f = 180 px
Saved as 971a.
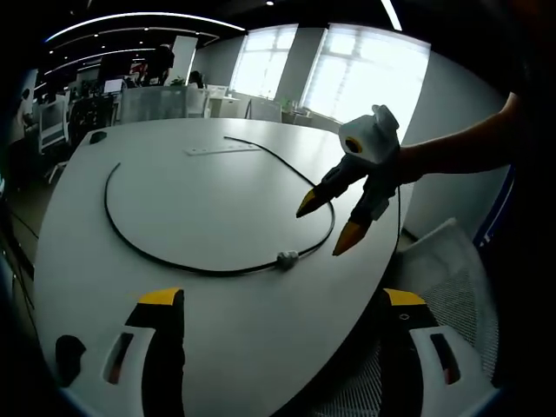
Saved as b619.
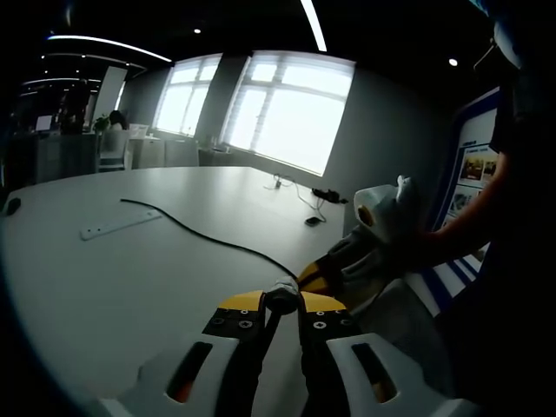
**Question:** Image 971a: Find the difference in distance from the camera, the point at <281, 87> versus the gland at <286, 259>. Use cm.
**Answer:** 272.6

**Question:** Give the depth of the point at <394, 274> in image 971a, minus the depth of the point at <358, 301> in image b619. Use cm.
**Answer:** 13.8

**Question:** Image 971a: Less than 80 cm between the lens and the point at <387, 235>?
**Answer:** yes

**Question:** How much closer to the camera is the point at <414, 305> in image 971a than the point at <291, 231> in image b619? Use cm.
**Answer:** 67.6

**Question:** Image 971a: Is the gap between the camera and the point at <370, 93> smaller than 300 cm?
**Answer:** yes

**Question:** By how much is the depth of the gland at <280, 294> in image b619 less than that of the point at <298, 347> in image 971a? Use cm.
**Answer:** 6.7

